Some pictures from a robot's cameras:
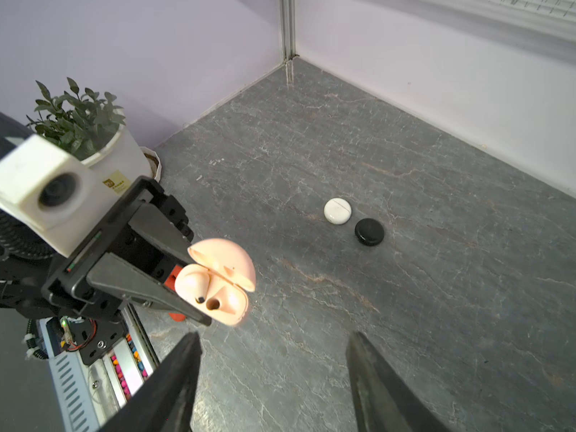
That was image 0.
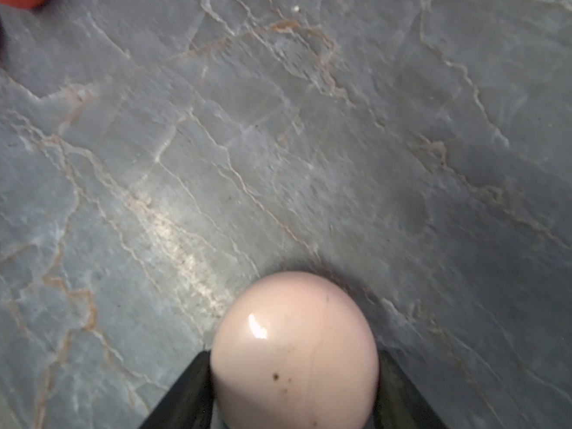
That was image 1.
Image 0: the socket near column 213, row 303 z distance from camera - 5.8 inches
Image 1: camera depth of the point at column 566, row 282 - 3.7 inches
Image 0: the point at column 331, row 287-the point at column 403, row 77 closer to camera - The point at column 331, row 287
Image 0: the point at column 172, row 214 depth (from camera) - 8.2 inches
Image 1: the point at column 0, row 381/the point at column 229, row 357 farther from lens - The point at column 0, row 381
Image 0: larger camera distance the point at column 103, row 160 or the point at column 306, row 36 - The point at column 306, row 36
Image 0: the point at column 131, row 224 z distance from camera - 6.5 inches
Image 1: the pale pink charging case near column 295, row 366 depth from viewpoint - 3.1 inches
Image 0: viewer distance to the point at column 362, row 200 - 19.3 inches
